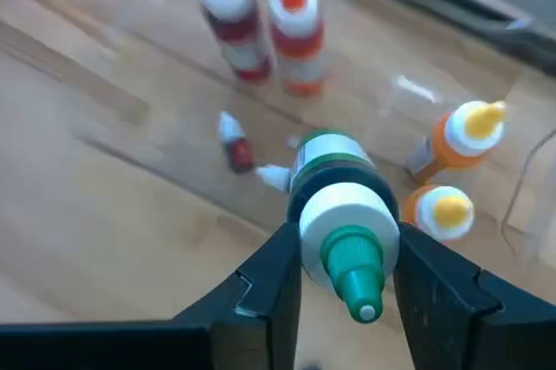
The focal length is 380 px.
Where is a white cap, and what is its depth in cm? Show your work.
Location: (444, 208)
Opposite edges: (416, 213), (474, 213)
Apparent size = 474 − 416 = 58 px
Actual size ≈ 2.8 cm
Depth = focal length × actual size ÷ apparent size = 380 × 2.8 ÷ 58 = 18.3 cm
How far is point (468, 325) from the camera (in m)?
0.06
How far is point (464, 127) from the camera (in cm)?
19.3
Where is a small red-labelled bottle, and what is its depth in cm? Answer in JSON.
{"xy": [229, 1], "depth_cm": 21.7}
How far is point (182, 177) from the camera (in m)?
0.30
